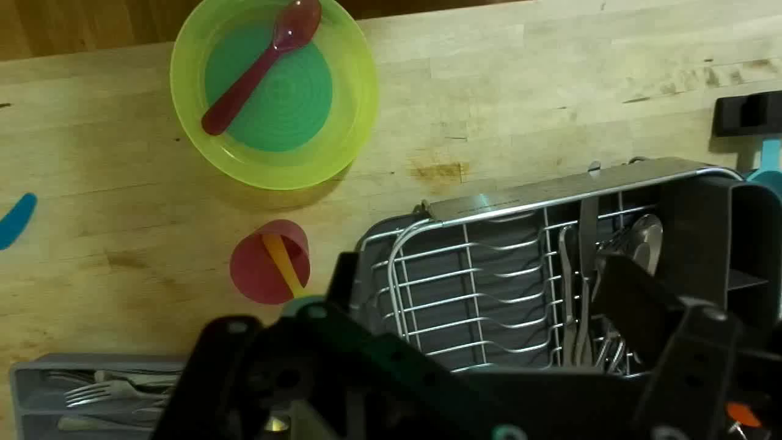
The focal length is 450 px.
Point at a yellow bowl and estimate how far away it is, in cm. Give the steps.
Pixel: (294, 138)
Endpoints: (171, 94), (377, 94)
Span in pixels = 377 − 171 = 206 px
Physical span ≈ 18.5 cm
Depth = focal length × physical span ÷ span in pixels = 450 × 18.5 ÷ 206 = 40.4 cm
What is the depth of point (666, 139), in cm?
51.9
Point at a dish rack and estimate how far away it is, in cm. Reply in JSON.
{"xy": [457, 288], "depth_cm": 50.3}
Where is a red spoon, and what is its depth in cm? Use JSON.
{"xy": [297, 22], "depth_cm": 40.1}
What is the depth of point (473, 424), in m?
0.071
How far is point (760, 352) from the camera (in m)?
0.111
